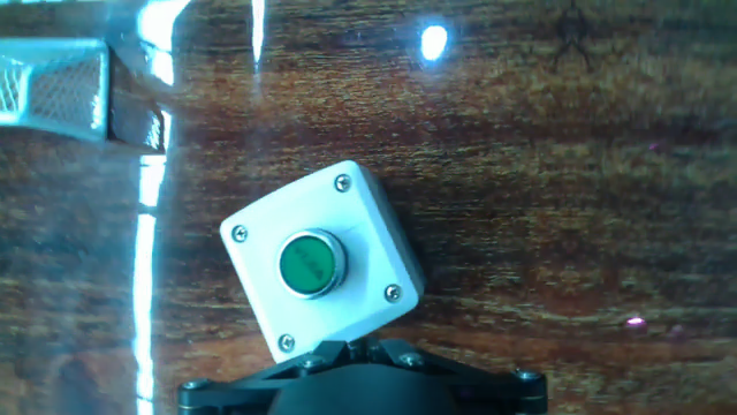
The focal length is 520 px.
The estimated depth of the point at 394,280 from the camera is 22.0 cm.
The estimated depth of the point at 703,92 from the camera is 27.5 cm.
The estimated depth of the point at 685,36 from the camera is 27.8 cm.
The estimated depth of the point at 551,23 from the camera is 28.8 cm.
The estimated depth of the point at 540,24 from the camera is 28.8 cm.
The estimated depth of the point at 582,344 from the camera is 27.7 cm.
